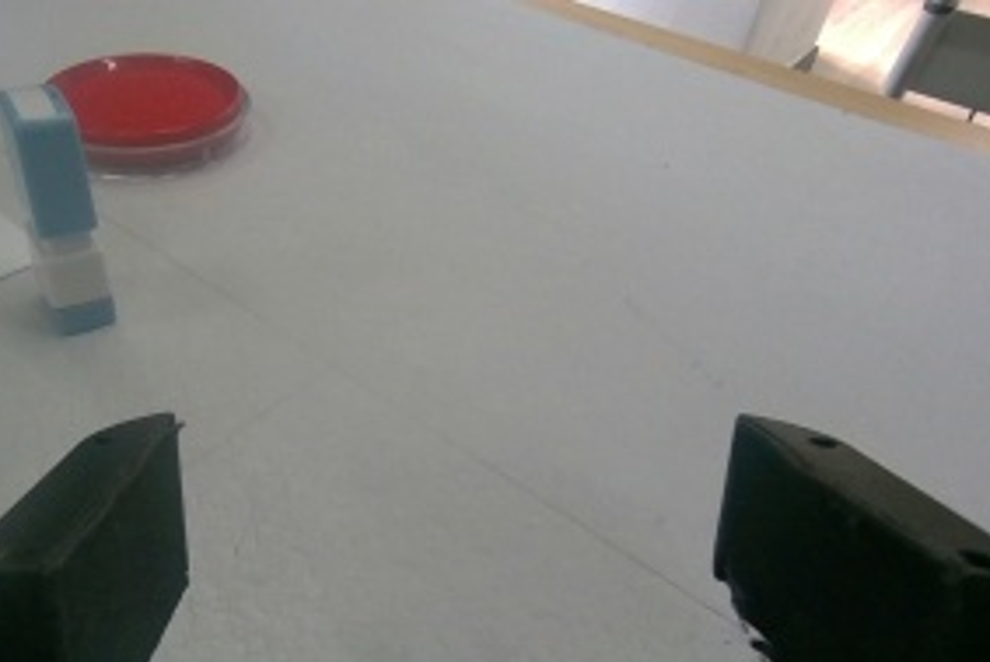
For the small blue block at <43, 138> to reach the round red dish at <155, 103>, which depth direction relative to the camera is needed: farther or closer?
farther
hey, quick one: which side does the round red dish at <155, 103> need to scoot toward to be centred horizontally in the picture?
right
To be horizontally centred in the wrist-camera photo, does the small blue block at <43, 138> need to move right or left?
right
